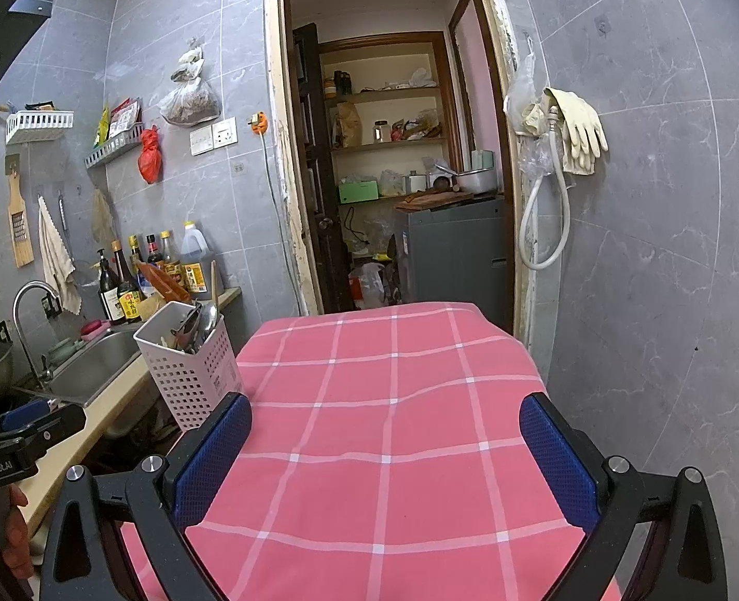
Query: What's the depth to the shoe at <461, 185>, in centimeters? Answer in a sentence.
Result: This image doesn't seem to have a shoe in it.
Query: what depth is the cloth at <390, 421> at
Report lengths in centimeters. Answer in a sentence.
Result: From where the picture was taken, the cloth at <390, 421> is about 35.3 centimetres away.
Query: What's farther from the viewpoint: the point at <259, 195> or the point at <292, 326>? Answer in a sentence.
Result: Given the point at <259, 195> and the point at <292, 326>, the farther one from the lens is the point at <259, 195>.
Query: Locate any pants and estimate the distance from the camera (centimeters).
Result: I can't spot any pants.
